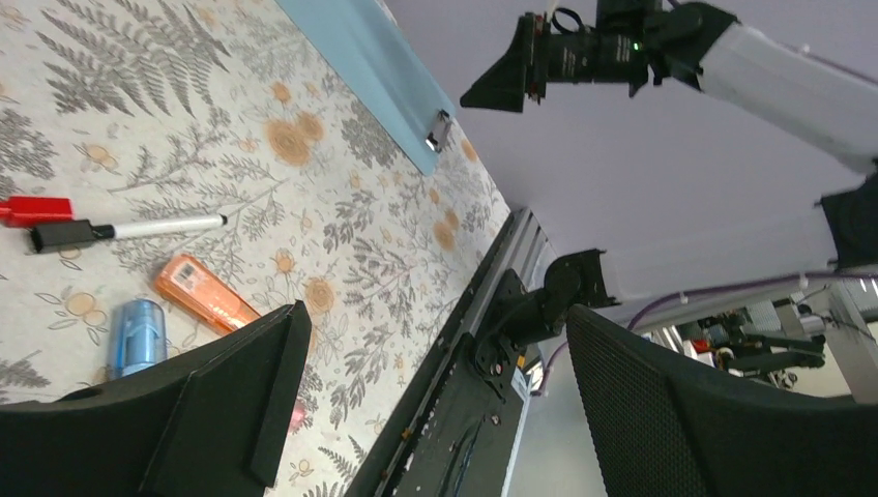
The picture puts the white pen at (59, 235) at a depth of 22.3 centimetres.
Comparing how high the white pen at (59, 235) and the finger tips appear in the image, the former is higher.
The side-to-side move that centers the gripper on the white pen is 19.1 centimetres left.
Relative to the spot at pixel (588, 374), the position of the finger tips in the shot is higher.
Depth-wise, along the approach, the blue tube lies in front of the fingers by 3.1 centimetres.
